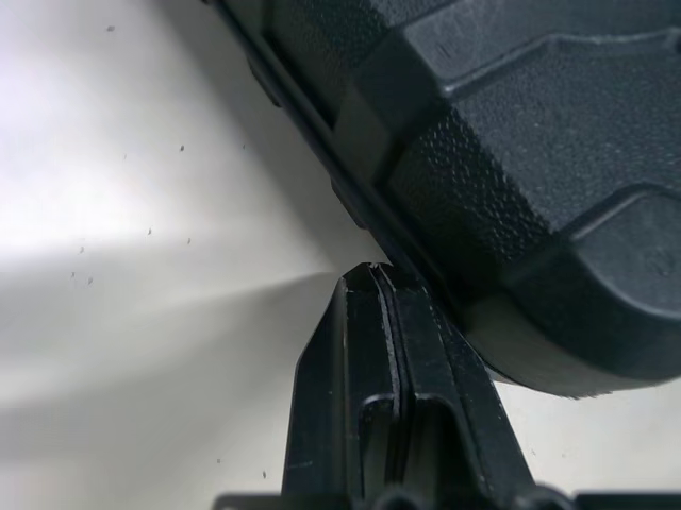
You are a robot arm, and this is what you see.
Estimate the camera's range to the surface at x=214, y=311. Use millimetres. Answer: 101 millimetres.
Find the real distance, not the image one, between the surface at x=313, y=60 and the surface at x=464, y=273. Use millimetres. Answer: 47 millimetres.
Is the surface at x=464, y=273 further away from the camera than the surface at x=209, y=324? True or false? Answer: False.
